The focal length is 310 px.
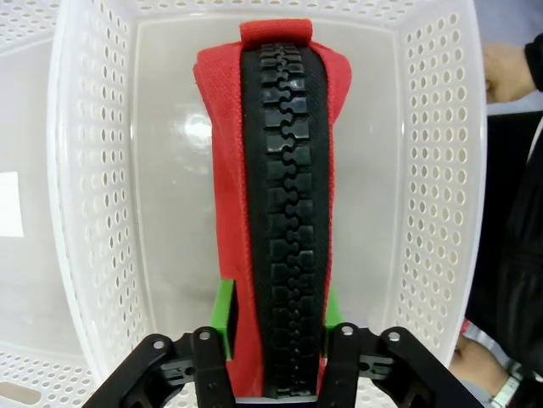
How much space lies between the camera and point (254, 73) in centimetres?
9.9

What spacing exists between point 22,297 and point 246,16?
0.914ft

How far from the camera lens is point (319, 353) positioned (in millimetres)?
103

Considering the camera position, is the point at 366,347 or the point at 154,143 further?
the point at 154,143

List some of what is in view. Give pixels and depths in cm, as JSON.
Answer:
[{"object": "red pouch", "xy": [285, 170], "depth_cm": 9.9}, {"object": "far-edge basket", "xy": [437, 170], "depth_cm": 17.0}]

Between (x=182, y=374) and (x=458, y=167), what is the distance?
170 mm

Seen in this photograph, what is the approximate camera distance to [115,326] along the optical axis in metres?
0.155

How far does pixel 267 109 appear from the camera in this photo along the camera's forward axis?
98 mm

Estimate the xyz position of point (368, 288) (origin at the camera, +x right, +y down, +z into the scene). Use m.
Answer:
(0.073, 0.059, 0.220)

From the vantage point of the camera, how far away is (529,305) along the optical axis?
0.763 feet

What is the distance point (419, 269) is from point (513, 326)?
20.9 cm

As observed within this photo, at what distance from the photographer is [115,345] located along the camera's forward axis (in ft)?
0.497

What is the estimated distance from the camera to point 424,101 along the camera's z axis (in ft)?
0.575

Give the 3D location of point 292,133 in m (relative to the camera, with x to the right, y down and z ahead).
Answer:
(0.007, -0.025, 0.097)

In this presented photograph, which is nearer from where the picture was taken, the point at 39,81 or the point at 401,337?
the point at 401,337

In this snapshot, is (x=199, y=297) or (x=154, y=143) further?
(x=199, y=297)

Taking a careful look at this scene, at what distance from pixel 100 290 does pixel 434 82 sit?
229 millimetres

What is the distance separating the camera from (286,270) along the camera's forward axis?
97mm
